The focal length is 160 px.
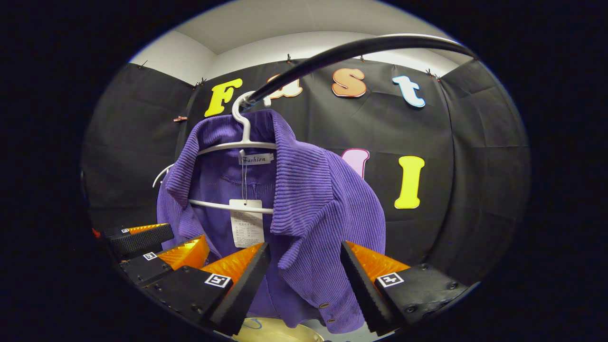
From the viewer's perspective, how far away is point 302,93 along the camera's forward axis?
70.3 centimetres

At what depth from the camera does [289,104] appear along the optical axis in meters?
0.711

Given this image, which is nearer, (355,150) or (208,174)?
(208,174)

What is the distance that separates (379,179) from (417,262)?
64.2 centimetres

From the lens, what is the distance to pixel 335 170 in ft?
0.599

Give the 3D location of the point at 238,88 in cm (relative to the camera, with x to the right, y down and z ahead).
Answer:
(-43.2, -63.5, 76.4)

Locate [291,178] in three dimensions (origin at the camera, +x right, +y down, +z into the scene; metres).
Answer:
(-0.012, 0.004, 0.134)

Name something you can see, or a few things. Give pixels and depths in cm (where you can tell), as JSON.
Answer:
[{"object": "white hanger", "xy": [246, 137]}, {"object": "black rail", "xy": [342, 50]}, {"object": "purple ribbed jacket", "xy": [308, 199], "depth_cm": 15.2}, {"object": "paper tag", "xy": [247, 228], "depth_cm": 19.6}]

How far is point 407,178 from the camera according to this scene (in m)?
0.597

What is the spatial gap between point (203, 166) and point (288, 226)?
0.172 meters

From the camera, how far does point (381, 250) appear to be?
17.4 centimetres

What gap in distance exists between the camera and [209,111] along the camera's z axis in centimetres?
78.5

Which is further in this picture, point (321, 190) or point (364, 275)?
point (321, 190)

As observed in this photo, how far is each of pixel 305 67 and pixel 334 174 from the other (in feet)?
0.456

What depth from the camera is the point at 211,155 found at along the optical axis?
19.5 cm

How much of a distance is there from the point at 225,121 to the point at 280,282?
0.294m

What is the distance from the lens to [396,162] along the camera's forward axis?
61.2 cm

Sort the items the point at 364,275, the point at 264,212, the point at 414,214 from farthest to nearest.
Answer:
the point at 414,214 > the point at 264,212 > the point at 364,275
